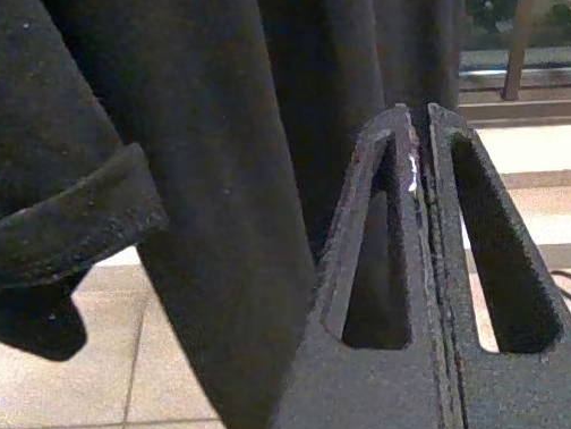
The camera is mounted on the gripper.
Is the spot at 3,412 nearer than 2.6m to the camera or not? Yes.
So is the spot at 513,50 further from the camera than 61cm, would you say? Yes.
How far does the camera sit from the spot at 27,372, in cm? The spot at 27,372 sits about 127.4cm away.
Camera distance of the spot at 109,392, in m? About 1.245m from the camera.
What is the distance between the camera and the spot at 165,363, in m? About 1.256m.
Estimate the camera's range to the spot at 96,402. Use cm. Around 123.8cm.
